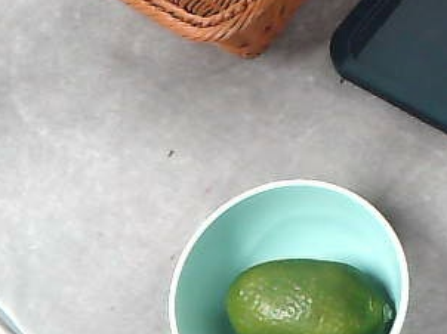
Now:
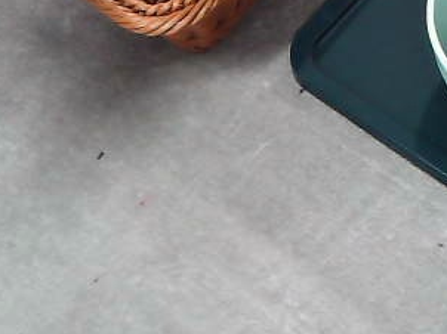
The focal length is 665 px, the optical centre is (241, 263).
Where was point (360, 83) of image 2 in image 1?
[393, 68]
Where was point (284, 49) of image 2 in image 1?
[325, 46]
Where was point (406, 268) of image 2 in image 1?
[443, 223]
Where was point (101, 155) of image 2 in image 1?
[171, 153]
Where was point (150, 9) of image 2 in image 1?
[205, 21]
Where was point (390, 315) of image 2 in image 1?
[430, 265]
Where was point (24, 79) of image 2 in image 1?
[103, 96]
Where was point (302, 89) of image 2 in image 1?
[342, 79]
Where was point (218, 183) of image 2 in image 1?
[272, 167]
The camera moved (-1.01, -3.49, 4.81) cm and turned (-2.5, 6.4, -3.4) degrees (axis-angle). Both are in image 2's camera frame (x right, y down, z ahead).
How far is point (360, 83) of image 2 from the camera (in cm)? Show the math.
Same point in image 1: (393, 68)
Lens distortion: small
Corrected for the turn = (393, 68) rotated by (2.5, -6.4, 3.4) degrees = (330, 47)
Parallax in y = 47 - 83 = -36 px
Pixels from centre = 47 - 263 = -216 px
Depth = (focal length · move down - pixels from centre · move ahead) / parallax = (665 · (-3.49) - (-216) · 4.81) / (-36) = (-2320.85 - (-1038.96)) / (-36) = -1281.89 / (-36) = 35.6 cm
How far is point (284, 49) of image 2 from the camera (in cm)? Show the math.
Same point in image 1: (325, 46)
Lens distortion: small
Corrected for the turn = (325, 46) rotated by (2.5, -6.4, 3.4) degrees = (265, 19)
Parallax in y = 19 - 49 = -30 px
Pixels from centre = 19 - 263 = -244 px
Depth = (focal length · move down - pixels from centre · move ahead) / parallax = (665 · (-3.49) - (-244) · 4.81) / (-30) = (-2320.85 - (-1173.64)) / (-30) = -1147.21 / (-30) = 38.2 cm
